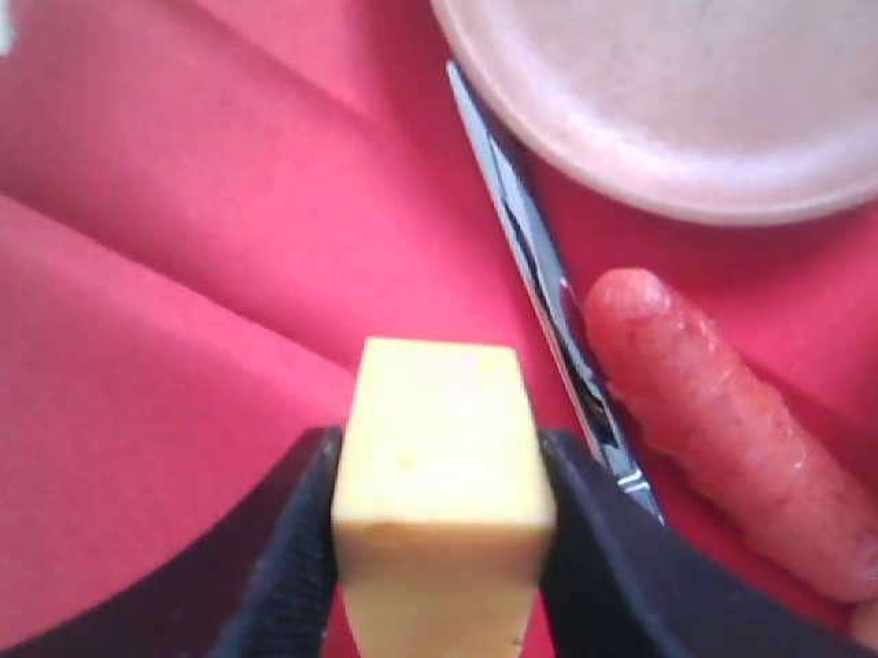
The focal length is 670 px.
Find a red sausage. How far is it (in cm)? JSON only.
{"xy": [705, 411], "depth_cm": 14.7}
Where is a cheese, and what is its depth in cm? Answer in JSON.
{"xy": [443, 506], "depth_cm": 9.4}
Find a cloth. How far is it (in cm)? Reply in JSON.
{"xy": [242, 188], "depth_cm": 16.5}
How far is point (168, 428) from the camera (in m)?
0.168
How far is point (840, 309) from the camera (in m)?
0.171
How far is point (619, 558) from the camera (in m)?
0.077
